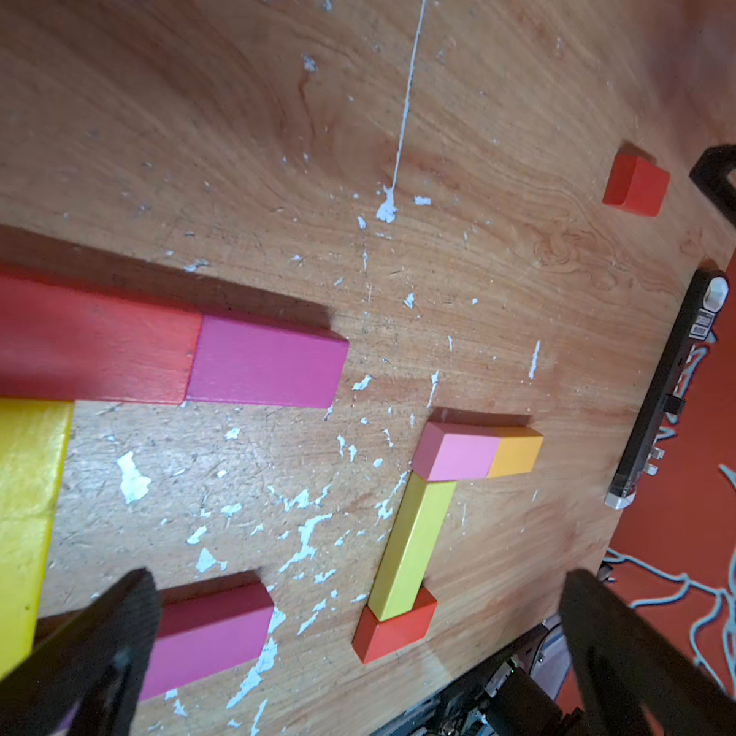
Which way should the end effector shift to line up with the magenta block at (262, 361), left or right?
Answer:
Left
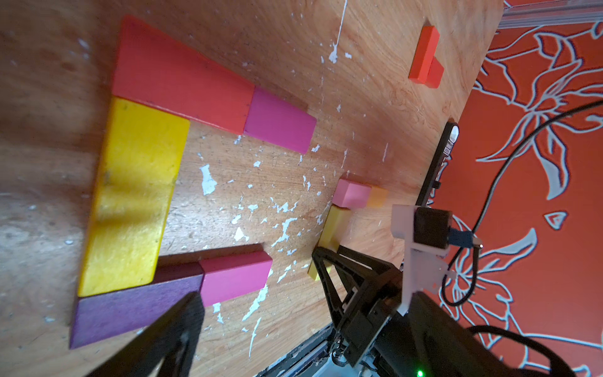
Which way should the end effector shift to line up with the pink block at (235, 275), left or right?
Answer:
Left
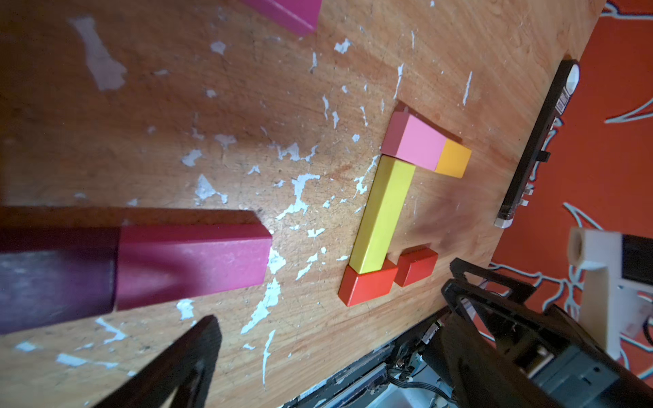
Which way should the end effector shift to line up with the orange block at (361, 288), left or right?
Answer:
Right
